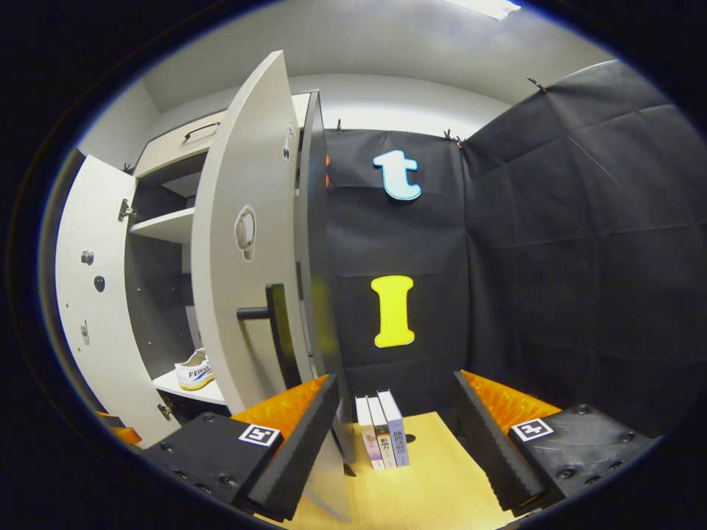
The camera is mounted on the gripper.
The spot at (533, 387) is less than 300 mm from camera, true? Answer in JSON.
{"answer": false}
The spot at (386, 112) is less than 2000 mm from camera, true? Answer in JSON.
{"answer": true}
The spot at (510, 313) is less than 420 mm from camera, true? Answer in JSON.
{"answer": false}
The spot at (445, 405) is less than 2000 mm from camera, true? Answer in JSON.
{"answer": true}
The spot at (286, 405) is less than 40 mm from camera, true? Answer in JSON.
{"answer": false}
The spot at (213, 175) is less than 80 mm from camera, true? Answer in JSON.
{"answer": false}
